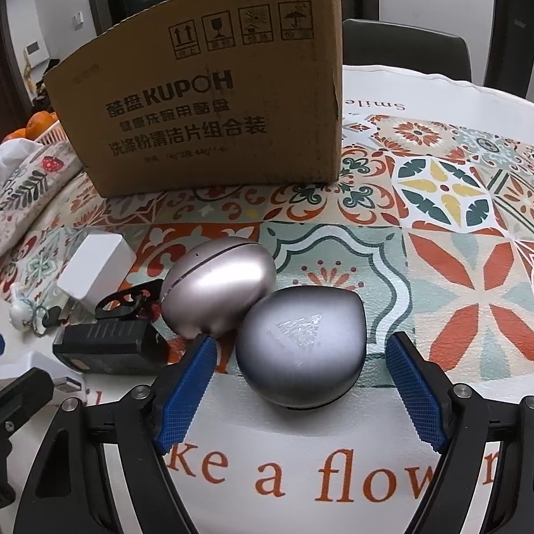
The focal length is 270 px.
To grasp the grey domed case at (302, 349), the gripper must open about 5.2 cm.
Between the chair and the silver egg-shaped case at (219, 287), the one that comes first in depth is the silver egg-shaped case.
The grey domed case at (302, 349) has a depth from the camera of 9.7 cm.
